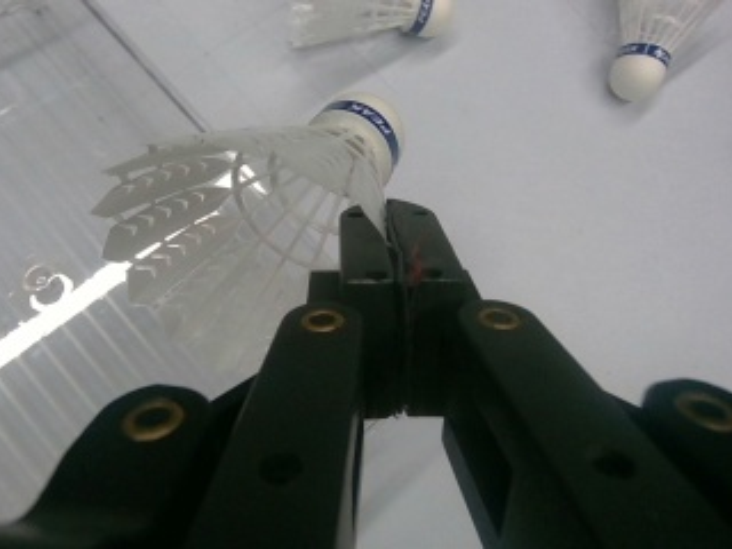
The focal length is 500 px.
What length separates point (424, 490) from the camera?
21.3cm

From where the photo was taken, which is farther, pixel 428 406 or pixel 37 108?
pixel 37 108

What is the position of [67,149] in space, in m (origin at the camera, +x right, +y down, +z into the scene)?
(-0.136, -0.057, 0.222)

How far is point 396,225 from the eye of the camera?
0.12 meters

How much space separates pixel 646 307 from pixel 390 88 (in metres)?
0.17

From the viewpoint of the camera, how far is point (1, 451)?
0.19 meters

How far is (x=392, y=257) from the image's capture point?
0.337 feet

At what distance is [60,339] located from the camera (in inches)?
8.00

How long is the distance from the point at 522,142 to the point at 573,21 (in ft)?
0.28

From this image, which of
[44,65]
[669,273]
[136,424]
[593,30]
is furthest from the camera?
[593,30]

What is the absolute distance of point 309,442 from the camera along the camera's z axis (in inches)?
2.23

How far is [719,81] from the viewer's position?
0.29m

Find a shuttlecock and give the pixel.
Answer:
[250,191]

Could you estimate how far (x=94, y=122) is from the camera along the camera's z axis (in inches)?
8.91

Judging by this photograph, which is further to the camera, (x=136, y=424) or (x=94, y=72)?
(x=94, y=72)

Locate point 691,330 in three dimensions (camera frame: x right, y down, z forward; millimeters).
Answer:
(163, 28, 250)

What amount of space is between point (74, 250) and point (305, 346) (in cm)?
18.2

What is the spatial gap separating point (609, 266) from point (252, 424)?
0.775 feet
